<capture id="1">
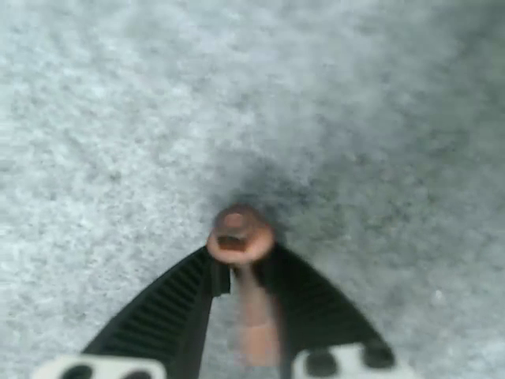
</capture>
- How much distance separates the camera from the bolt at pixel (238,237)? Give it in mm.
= 104
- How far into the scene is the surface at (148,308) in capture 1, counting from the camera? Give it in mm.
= 92
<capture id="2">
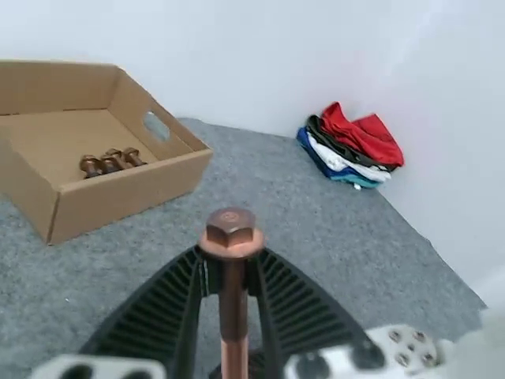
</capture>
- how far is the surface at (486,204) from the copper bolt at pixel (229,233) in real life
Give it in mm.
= 649
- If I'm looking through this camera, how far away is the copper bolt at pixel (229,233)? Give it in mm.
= 114
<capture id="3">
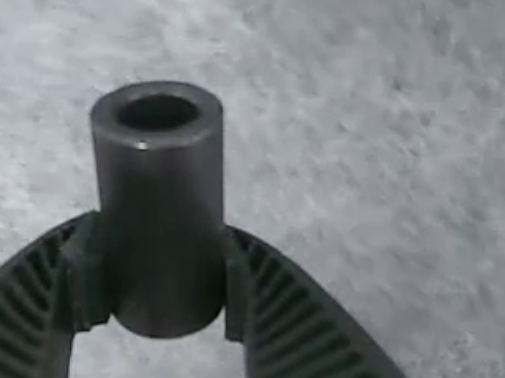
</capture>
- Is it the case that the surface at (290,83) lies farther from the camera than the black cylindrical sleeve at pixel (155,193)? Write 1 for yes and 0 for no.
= 1
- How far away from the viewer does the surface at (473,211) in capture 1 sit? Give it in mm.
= 110
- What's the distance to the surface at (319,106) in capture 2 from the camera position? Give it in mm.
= 744
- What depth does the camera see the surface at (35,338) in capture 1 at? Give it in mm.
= 147
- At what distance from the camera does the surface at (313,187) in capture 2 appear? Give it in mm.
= 636
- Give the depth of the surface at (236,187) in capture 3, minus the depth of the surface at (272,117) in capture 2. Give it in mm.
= -469
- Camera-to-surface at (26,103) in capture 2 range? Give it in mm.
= 406
